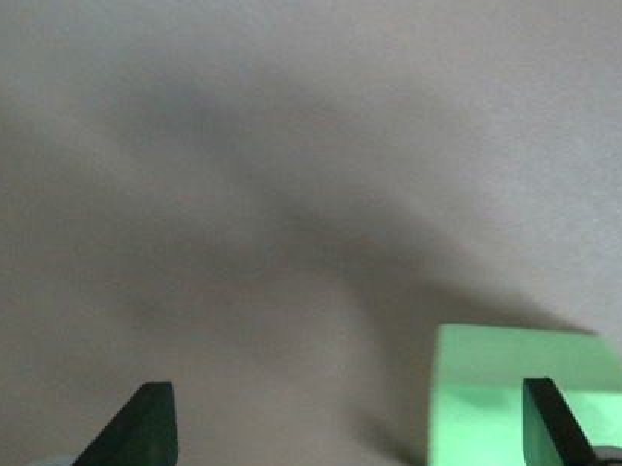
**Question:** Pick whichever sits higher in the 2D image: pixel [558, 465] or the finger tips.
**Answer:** the finger tips

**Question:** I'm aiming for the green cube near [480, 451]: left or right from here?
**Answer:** right

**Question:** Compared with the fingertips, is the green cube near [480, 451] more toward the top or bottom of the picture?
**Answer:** bottom

